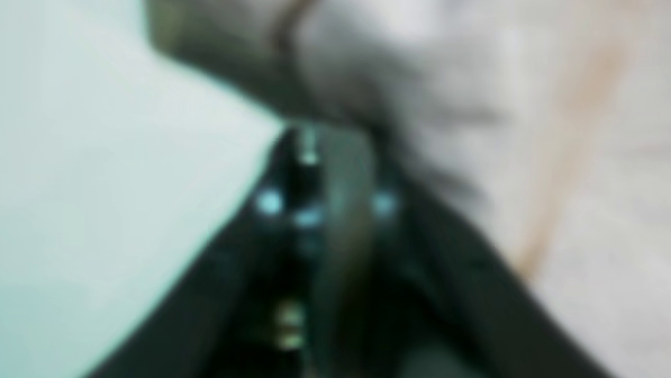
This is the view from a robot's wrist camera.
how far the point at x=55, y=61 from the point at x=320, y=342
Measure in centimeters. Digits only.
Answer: 8.9
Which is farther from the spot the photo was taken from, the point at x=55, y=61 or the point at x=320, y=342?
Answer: point at x=55, y=61
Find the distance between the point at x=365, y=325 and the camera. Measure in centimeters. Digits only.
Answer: 9.7
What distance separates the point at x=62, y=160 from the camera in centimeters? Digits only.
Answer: 13.8
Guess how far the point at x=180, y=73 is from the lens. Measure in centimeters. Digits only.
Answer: 13.5
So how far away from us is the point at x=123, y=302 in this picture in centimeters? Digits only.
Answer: 13.5
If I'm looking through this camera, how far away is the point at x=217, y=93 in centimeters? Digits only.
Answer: 13.4
